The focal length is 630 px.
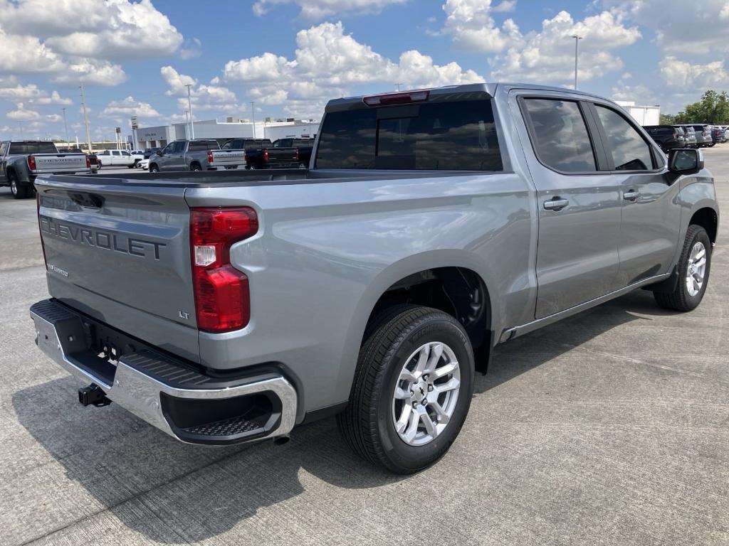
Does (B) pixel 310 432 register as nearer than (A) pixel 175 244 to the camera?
No

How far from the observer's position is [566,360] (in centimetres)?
471

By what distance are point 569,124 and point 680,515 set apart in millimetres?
2508

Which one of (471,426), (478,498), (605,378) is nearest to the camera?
(478,498)

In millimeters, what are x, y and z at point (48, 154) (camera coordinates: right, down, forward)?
(-9483, -3560, 18953)

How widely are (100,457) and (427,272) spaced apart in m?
2.03

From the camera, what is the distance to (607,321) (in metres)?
5.66

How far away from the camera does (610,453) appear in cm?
332

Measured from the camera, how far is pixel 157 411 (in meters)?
2.46

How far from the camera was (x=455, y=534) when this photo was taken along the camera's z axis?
8.77 ft

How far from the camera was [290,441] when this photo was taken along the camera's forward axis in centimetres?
357

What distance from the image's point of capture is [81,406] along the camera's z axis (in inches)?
160

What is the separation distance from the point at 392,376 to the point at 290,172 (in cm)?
267

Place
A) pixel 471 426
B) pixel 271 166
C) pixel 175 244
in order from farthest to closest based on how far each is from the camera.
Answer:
pixel 271 166 > pixel 471 426 > pixel 175 244

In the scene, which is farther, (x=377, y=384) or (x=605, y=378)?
(x=605, y=378)

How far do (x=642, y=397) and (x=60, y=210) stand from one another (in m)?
3.61

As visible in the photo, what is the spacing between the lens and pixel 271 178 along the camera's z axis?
4945 mm

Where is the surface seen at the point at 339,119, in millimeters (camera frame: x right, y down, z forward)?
(-185, -1125, 4629)

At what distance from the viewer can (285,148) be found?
25875 millimetres

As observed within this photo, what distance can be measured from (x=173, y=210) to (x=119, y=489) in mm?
1514

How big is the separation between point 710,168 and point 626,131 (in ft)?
77.5

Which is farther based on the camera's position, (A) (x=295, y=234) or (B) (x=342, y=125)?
(B) (x=342, y=125)

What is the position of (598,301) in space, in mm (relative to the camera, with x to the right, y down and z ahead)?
(1672, 201, 4512)
